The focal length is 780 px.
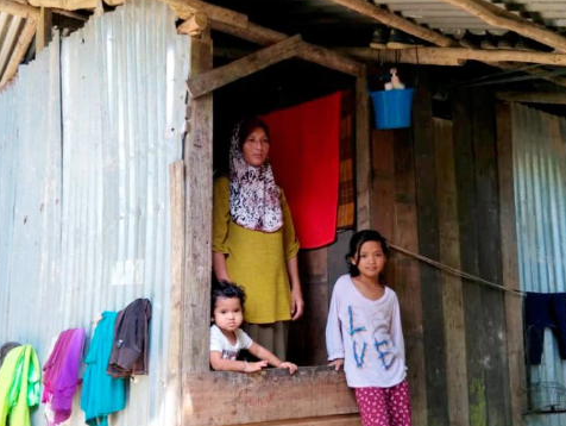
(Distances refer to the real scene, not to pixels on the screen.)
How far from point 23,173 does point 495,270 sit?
423cm

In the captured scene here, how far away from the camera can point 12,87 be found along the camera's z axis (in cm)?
747

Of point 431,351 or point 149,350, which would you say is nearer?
point 149,350

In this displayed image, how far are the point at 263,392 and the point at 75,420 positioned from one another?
1726 millimetres

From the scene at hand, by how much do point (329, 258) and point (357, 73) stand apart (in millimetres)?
1376

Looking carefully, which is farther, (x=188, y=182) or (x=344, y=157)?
(x=344, y=157)

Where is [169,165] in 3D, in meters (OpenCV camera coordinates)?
(-0.68, -0.28, 4.62)

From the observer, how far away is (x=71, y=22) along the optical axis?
683cm

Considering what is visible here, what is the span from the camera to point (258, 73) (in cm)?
670

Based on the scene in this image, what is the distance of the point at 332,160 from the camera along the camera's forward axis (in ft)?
18.9

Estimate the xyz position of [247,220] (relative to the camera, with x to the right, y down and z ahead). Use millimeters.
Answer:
(-241, 53, 5331)

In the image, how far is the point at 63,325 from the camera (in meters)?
5.78

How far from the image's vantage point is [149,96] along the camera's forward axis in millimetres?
5029

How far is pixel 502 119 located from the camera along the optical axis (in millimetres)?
6734

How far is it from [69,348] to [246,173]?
1707 mm

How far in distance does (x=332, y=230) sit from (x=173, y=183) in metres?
1.57

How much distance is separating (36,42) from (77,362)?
2986 mm

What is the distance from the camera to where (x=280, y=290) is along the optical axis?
17.7 feet

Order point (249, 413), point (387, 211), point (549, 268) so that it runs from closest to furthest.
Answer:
point (249, 413)
point (387, 211)
point (549, 268)

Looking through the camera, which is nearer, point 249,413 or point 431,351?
point 249,413

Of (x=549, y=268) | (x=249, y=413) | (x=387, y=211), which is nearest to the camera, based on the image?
(x=249, y=413)

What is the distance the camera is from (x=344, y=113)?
5.78 metres

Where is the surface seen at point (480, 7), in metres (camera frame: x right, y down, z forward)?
(1.03, -1.07, 4.07)
